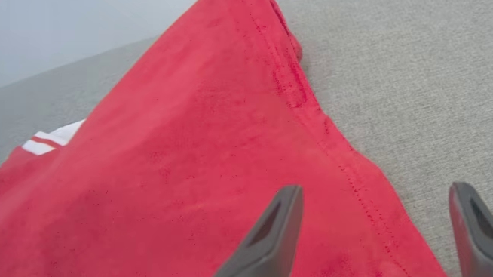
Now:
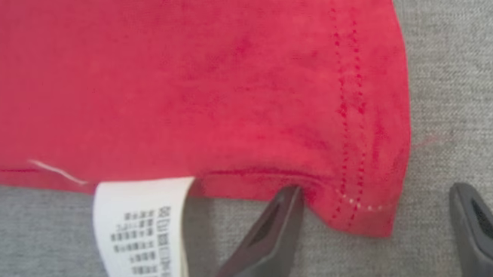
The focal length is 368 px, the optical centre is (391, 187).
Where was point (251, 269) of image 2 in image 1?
on the gripper
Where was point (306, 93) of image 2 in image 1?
out of view
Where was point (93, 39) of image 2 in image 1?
out of view
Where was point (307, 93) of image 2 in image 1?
out of view
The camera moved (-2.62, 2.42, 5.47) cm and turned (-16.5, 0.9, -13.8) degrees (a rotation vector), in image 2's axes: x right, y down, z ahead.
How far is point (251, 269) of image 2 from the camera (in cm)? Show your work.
Same point in image 1: it moves with the camera, so can't triangulate
Depth by eye ≈ 7.7 cm
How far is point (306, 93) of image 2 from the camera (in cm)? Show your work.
Same point in image 1: out of view, so can't triangulate
Depth by eye ≈ 9.9 cm
